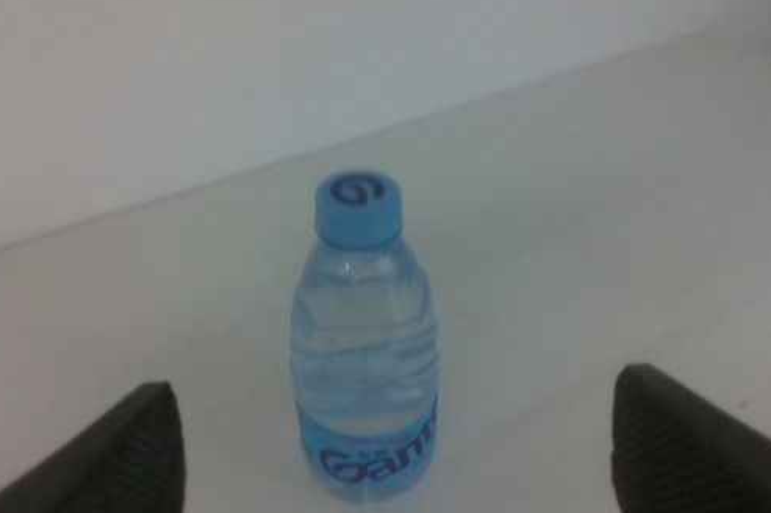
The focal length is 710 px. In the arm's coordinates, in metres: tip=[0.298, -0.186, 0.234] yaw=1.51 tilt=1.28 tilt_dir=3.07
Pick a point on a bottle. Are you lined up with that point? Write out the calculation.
Bottle: pixel (366, 355)
Spot straight below the gripper: below the image
Error right in the image ≈ -0.006 m
Error up in the image ≈ 0.114 m
Image right, in the arm's axes = (cos(yaw), sin(yaw)) = (cos(1.51), sin(1.51)) = (0.061, 0.998)
Image up, in the arm's axes = (-sin(yaw), cos(yaw)) = (-0.998, 0.061)
Move = error right × image right + error up × image up = -0.006 × (0.061, 0.998) + 0.114 × (-0.998, 0.061) = (-0.114, 0.001) m
Goal = tip + move = (0.298, -0.186) + (-0.114, 0.001) = (0.184, -0.185) m
Distance to move = √((-0.114)² + 0.001²) = 0.114 m
Lined up (within 0.02 m)? 0.114 ≥ 0.02, so no
